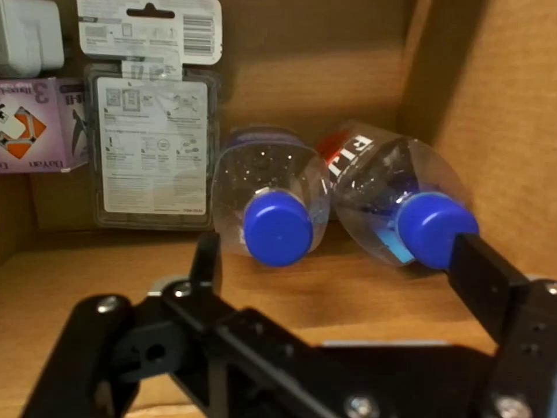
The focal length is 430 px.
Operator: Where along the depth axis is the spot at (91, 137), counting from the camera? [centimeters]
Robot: Around 31.2 cm.
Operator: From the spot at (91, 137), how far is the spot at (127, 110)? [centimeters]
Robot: Around 3.4 cm.
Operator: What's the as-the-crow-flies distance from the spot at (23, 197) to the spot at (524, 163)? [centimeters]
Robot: Around 34.4 cm.
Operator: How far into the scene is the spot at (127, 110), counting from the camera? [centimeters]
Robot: Around 31.0 cm.
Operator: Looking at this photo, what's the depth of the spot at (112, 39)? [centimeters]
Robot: Around 29.5 cm.
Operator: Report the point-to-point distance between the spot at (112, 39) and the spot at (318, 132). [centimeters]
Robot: Around 16.9 cm.
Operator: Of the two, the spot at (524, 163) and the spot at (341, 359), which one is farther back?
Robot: The spot at (524, 163).
